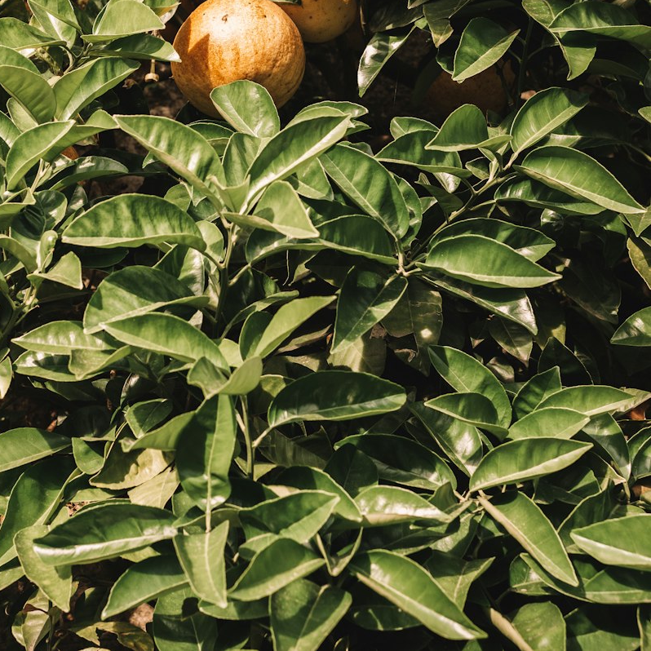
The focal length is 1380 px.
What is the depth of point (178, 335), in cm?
68.4
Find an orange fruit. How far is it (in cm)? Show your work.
Position in the image: (238, 48)
Endpoints: (178, 55), (301, 42)
Span in pixels = √((301 - 178)² + (55 - 42)²) = 124 px
Actual span ≈ 8.1 cm
Depth = focal length × actual span / span in pixels = 1380 × 8.1 / 124 = 90.1 cm
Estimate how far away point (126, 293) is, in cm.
70.6
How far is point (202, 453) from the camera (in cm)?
68.0
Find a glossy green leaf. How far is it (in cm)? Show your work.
Position in the image: (133, 223)
Endpoints: (68, 226), (195, 223)
Span in pixels = √((195 - 68)² + (226 - 223)²) = 127 px
Actual span ≈ 6.6 cm
Depth = focal length × actual span / span in pixels = 1380 × 6.6 / 127 = 71.7 cm
